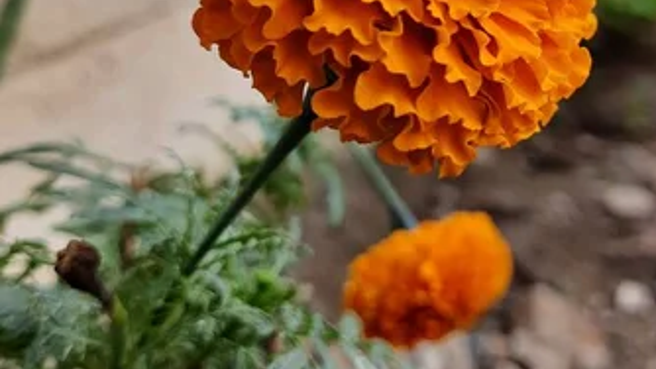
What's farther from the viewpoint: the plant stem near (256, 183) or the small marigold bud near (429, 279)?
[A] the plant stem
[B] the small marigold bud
B
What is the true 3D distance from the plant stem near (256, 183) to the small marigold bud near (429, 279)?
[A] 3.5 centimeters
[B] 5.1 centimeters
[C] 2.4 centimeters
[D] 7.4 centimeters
D
